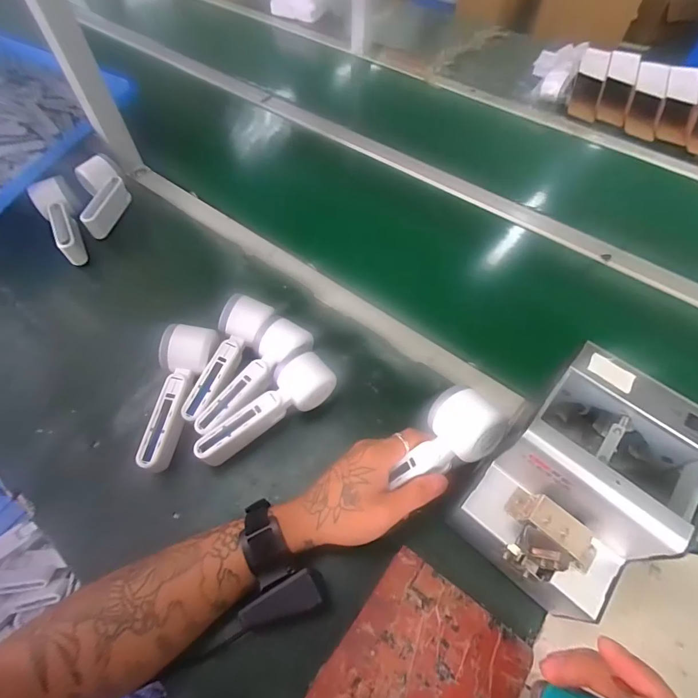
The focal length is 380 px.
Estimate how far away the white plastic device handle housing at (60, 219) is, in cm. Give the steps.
Edge pixels: (41, 180), (87, 262)
Actual span ≈ 13.5 cm
Apparent span = √((87 - 41)² + (262 - 180)²) = 94 px
Depth = focal length · actual span / apparent span = 380 · 13.5 / 94 = 54.6 cm
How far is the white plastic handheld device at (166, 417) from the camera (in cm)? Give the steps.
Edge pixels: (197, 326), (140, 467)
Actual span ≈ 17.1 cm
Apparent span = √((197 - 140)² + (467 - 326)²) = 152 px
Depth = focal length · actual span / apparent span = 380 · 17.1 / 152 = 42.8 cm
